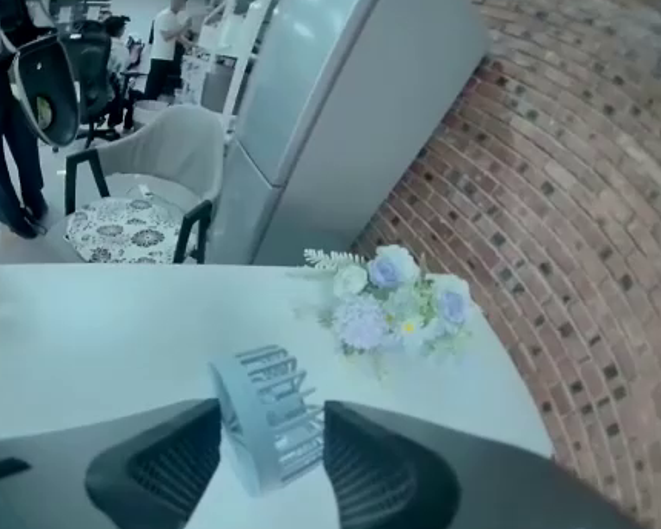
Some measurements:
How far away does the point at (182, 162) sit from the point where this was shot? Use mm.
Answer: 674 mm
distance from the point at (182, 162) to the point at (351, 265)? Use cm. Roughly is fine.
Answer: 75 cm
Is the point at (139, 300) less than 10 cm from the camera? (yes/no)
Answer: No
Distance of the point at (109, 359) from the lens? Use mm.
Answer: 136 mm
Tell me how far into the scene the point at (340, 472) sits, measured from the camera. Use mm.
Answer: 86 mm
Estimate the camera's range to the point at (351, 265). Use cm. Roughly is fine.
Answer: 29 cm
